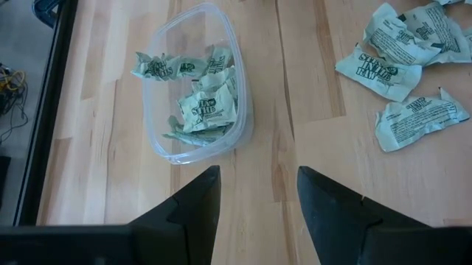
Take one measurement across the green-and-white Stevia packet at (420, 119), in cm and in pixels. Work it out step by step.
Actual span: about 2.7 cm
Endpoints: (410, 97), (426, 133)
Span in pixels = sqrt((426 - 410)^2 + (133 - 97)^2) = 39 px
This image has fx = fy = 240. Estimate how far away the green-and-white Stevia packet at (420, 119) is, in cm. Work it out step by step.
Depth = focal length * actual span / span in pixels = 240 * 2.7 / 39 = 16.6 cm
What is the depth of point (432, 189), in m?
0.15
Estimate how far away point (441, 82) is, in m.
0.17
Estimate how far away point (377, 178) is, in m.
0.17
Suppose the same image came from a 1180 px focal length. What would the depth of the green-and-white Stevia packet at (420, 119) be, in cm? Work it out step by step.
Depth = focal length * actual span / span in pixels = 1180 * 2.7 / 39 = 81.7 cm
